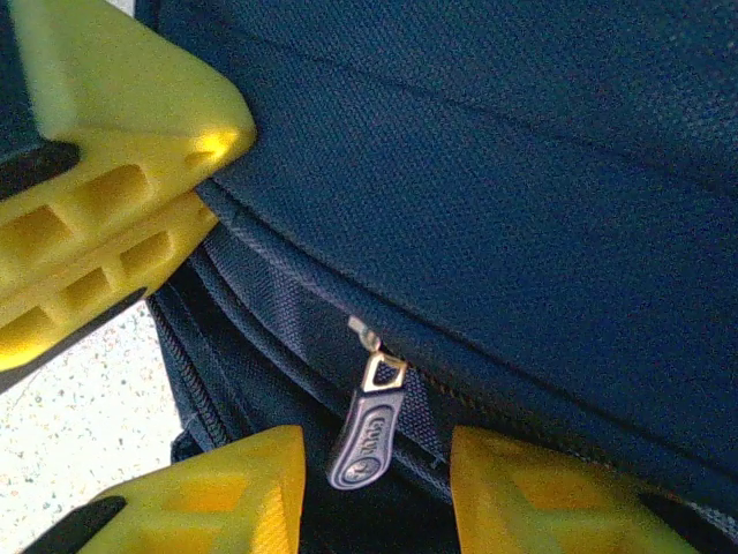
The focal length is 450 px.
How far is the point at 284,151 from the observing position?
0.263 feet

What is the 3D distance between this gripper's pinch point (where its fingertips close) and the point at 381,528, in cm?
2.5

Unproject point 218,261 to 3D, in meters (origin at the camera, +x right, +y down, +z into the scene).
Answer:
(-0.035, -0.005, 0.103)

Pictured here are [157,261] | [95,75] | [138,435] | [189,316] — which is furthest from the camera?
[138,435]

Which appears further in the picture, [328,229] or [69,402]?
[69,402]

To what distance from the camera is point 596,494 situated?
65 millimetres

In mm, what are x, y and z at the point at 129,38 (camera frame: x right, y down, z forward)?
(-37, -37, 68)

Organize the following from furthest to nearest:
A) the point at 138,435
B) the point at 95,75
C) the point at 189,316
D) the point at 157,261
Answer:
1. the point at 138,435
2. the point at 189,316
3. the point at 157,261
4. the point at 95,75

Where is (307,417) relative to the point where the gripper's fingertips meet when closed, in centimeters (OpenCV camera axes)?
(-1.5, -0.5, 0.7)

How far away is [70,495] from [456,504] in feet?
0.662

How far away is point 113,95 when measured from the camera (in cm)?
6.0

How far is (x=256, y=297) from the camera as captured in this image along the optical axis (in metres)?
0.101

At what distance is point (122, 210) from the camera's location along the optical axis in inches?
2.74

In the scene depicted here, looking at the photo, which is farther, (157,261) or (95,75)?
(157,261)

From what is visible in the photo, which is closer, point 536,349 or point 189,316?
point 536,349

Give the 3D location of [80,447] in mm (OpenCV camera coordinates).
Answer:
(-135, 77, 207)

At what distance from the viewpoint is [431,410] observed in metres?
0.090

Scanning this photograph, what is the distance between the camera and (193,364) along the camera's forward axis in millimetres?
111

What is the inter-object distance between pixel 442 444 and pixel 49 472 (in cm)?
21.1

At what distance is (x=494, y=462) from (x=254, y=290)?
6.0 centimetres

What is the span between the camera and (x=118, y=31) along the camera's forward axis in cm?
6.7

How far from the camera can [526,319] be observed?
6.6cm

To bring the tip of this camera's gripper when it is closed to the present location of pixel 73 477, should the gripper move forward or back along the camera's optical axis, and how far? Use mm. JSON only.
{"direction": "forward", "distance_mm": 113}

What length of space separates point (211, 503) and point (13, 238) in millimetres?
49

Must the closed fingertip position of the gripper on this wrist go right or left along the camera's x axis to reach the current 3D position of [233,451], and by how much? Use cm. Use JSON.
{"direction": "left", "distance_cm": 2.5}

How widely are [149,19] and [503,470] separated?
11.0 centimetres

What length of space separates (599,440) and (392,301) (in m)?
0.036
